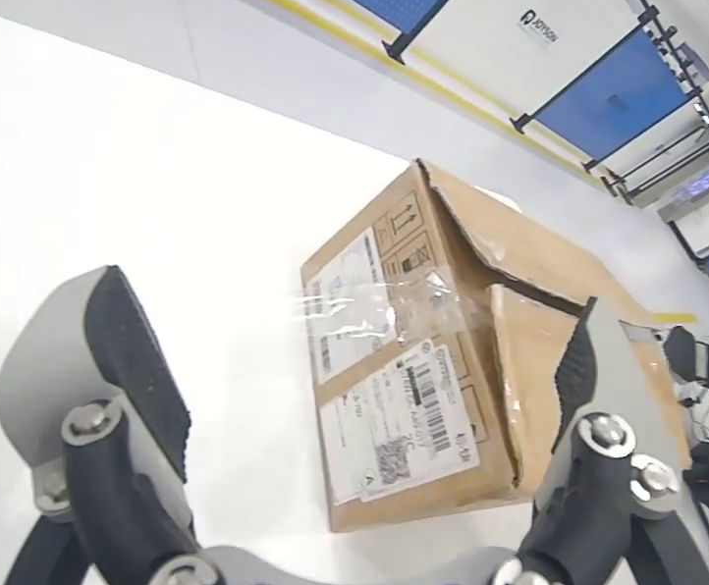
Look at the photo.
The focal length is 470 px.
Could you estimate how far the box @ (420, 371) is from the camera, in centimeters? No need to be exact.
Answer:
The box @ (420, 371) sits about 31 cm away.
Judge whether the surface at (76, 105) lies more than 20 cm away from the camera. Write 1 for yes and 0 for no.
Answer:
1
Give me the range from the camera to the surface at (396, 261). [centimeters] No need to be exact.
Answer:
Around 35 cm.
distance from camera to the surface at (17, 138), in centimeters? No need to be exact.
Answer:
The camera is 33 cm from the surface at (17, 138).
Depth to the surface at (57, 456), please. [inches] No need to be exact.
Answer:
It's roughly 3 in from the lens.
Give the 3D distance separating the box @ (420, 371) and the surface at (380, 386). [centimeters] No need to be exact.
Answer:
Just about 4 cm.
